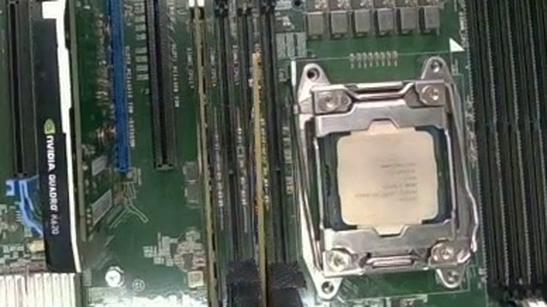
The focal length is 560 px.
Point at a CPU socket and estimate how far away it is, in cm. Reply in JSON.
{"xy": [385, 176], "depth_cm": 24.3}
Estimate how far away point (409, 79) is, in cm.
25.2
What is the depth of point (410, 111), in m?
0.246
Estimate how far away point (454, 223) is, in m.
0.244
